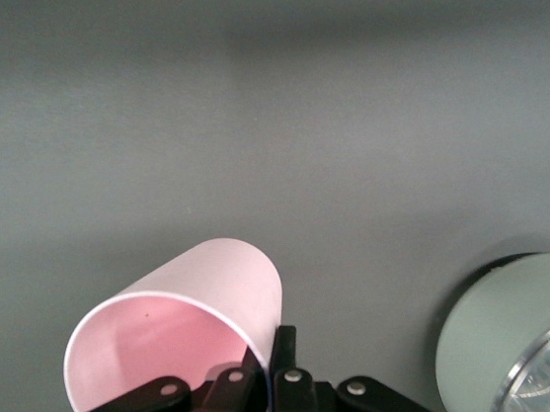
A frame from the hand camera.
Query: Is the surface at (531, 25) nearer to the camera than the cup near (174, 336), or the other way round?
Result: The cup near (174, 336).
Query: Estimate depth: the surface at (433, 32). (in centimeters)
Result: Around 37.9 cm.
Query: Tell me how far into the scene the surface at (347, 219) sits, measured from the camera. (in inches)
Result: Around 16.1 in.
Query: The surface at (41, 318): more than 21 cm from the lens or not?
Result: Yes.
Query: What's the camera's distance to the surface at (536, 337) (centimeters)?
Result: Around 30.2 cm.
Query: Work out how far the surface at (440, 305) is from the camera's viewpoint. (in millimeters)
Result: Around 428 mm.
